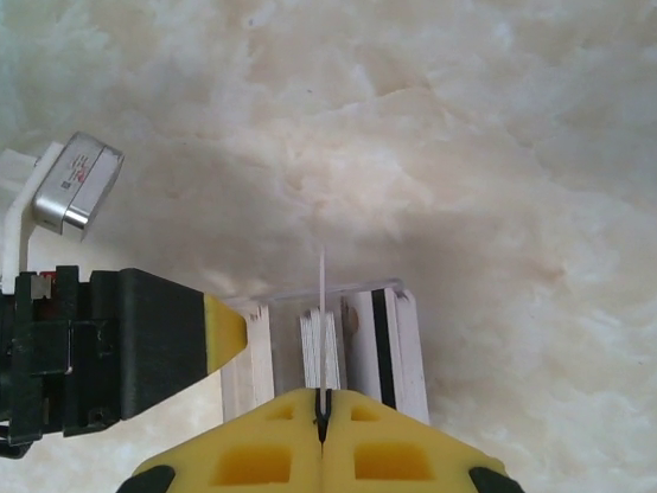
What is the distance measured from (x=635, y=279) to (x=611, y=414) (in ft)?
0.223

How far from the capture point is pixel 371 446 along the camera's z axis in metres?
0.071

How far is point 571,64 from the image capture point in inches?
10.12

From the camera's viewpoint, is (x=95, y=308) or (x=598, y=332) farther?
(x=598, y=332)

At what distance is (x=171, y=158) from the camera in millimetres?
316

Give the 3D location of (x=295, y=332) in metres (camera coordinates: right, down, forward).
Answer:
(-0.016, 0.041, 0.226)

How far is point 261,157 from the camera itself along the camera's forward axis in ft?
0.979

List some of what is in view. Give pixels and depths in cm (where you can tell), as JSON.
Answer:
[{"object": "pinched card", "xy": [323, 280]}, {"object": "clear tray", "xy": [413, 354]}, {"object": "marbled desk", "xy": [474, 129], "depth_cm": 26.6}]

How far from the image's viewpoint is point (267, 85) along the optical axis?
304 millimetres

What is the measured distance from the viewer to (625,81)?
249mm

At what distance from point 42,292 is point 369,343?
12.9 cm

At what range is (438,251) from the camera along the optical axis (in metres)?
0.262

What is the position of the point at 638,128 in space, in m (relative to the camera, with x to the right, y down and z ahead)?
(0.163, -0.062, 0.244)

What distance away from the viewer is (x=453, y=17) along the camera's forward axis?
27.8 centimetres

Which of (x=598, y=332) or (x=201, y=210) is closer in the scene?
(x=598, y=332)

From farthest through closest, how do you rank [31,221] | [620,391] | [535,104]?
[535,104]
[620,391]
[31,221]

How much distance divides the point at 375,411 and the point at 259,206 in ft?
0.743

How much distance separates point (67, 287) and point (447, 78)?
0.228m
